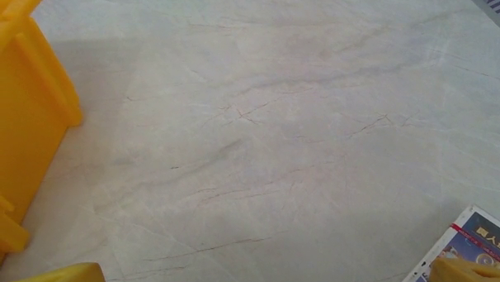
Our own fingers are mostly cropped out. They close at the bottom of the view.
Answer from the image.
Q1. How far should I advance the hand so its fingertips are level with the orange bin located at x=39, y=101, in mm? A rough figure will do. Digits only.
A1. 114

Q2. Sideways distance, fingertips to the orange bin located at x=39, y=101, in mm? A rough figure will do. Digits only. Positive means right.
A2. -131

